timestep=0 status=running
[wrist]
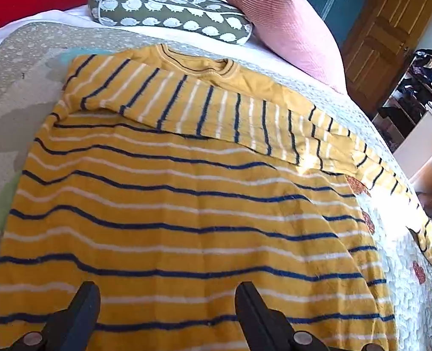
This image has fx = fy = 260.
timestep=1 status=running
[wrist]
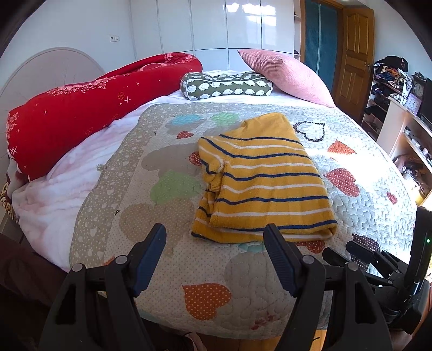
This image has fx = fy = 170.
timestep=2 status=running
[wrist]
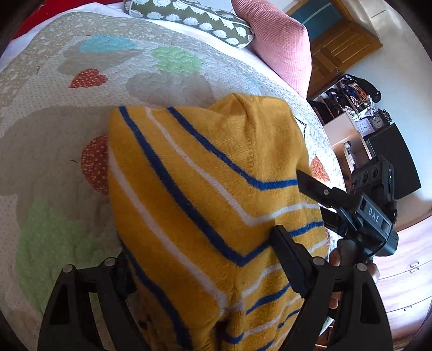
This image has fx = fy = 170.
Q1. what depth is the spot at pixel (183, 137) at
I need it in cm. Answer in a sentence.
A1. The spot at pixel (183, 137) sits about 9.8 centimeters away.

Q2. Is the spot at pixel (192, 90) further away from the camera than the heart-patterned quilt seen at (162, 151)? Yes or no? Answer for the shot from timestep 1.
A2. Yes.

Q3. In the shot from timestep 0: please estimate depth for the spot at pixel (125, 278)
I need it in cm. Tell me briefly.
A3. Close to 15.6 centimeters.

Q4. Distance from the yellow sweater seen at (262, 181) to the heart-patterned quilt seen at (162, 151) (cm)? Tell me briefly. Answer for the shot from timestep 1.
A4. roughly 26.3 centimeters

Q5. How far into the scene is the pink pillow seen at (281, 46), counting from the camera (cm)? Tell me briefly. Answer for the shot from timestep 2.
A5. Around 31.2 centimeters.

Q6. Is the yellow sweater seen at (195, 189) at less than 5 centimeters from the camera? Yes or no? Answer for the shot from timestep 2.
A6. No.

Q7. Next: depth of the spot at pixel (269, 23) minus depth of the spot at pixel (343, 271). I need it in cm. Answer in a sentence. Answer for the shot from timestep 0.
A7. It's 31.9 centimeters deeper.

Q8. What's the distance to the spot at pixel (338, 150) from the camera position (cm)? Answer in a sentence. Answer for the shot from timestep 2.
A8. The depth is 135.1 centimeters.

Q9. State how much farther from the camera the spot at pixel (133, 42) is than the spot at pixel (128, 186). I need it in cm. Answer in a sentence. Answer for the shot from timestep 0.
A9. It's 21.5 centimeters deeper.

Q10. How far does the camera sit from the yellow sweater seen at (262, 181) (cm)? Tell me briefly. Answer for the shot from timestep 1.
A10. About 23.2 centimeters from the camera.

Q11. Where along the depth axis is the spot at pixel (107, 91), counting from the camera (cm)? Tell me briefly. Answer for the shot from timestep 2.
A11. Roughly 13.0 centimeters from the viewpoint.

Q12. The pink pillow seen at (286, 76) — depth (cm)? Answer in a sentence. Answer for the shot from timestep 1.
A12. The pink pillow seen at (286, 76) sits about 48.8 centimeters away.

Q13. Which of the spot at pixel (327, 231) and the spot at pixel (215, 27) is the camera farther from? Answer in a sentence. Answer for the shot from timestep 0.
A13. My answer is the spot at pixel (215, 27).

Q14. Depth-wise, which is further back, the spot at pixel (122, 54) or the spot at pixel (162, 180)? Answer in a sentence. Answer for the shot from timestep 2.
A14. The spot at pixel (122, 54) lies farther out.

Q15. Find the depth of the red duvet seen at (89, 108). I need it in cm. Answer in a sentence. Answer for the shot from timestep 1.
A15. The camera is 44.0 centimeters from the red duvet seen at (89, 108).

